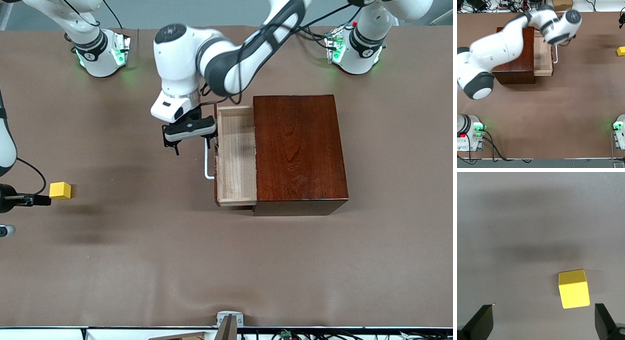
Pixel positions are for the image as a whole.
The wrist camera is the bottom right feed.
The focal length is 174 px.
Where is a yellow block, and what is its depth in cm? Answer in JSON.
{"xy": [574, 290], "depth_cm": 29.6}
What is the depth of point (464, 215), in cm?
31.5
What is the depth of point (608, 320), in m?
0.12
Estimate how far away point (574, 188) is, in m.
0.29
